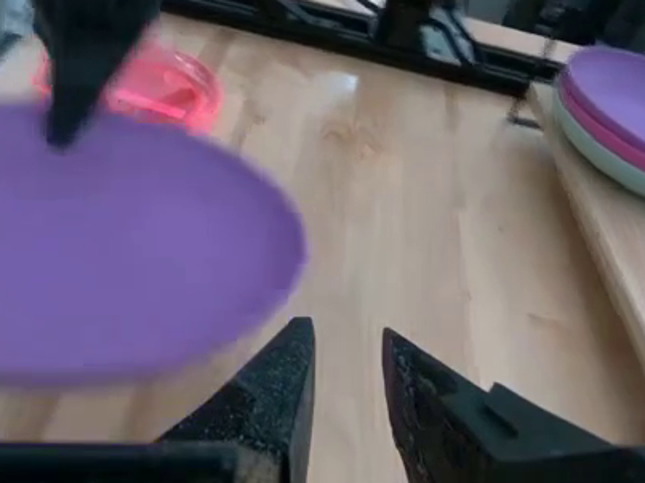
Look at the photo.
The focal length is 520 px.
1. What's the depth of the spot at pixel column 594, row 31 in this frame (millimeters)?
2629 mm
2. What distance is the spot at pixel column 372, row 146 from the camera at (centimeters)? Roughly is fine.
47 cm
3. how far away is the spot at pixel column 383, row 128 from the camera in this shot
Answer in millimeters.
492 mm
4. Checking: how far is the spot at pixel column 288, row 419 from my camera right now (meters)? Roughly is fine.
0.06 m
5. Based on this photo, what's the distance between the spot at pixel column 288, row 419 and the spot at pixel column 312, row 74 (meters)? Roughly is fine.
0.51 m
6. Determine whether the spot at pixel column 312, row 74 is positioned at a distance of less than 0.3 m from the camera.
No
